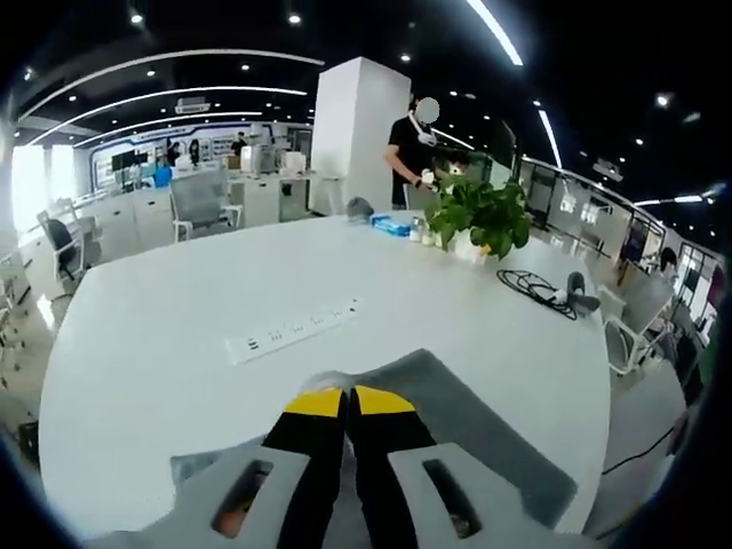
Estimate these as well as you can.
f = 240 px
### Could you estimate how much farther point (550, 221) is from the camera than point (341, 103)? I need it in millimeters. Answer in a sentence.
The additional distance from the camera to point (550, 221), beyond point (341, 103), is 1456 mm.

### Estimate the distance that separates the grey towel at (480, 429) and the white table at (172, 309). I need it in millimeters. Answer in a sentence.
In the real scene, the grey towel at (480, 429) and the white table at (172, 309) are separated by 584 mm, point to point.

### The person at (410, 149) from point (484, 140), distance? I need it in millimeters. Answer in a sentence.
The segment joining the person at (410, 149) and point (484, 140) has a length of 4401 mm.

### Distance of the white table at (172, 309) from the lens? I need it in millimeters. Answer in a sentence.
The estimated depth of the white table at (172, 309) from the camera is 392 mm.

